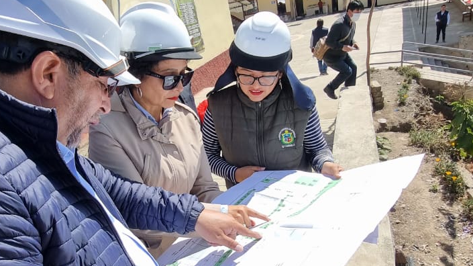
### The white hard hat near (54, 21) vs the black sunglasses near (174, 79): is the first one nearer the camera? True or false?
true

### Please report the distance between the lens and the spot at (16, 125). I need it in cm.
Roughly 82.2 centimeters.

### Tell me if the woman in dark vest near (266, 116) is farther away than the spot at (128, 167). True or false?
true

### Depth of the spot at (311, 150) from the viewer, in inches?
It's about 68.2 inches away.

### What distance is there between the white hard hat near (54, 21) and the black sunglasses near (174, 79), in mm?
Looks like 596 millimeters.

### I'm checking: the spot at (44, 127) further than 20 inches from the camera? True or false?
true

